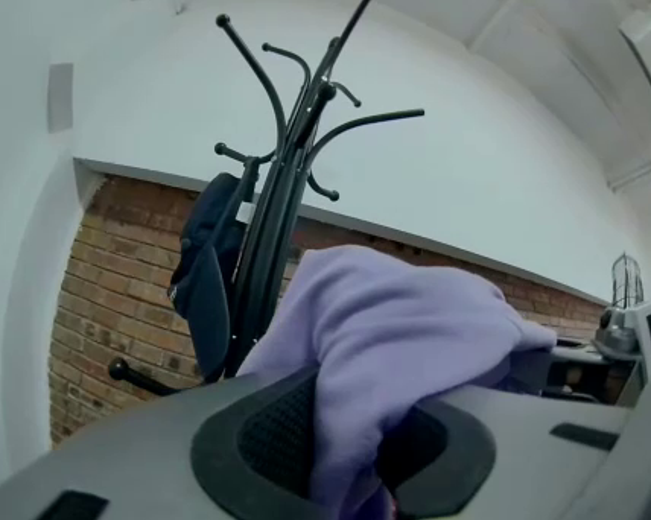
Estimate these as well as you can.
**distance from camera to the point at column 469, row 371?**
approx. 8.1 centimetres

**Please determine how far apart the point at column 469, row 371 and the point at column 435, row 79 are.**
approx. 135.6 centimetres

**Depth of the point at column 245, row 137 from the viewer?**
approx. 61.6 centimetres

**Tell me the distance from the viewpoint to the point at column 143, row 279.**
approx. 61.7 centimetres

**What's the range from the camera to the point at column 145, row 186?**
approx. 67.3 centimetres

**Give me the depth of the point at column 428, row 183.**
approx. 71.8 centimetres

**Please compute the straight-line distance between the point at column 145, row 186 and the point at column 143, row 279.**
approx. 33.1 centimetres

